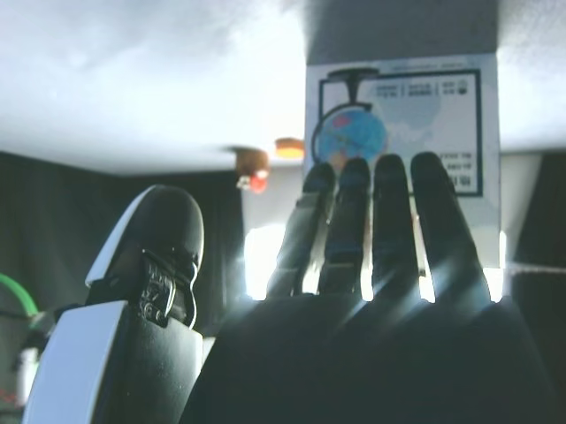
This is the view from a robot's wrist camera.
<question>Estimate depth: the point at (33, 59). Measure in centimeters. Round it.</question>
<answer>21 centimetres.</answer>
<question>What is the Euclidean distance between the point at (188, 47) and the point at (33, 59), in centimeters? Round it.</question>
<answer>13 centimetres.</answer>
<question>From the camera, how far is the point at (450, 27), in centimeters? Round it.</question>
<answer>16 centimetres.</answer>
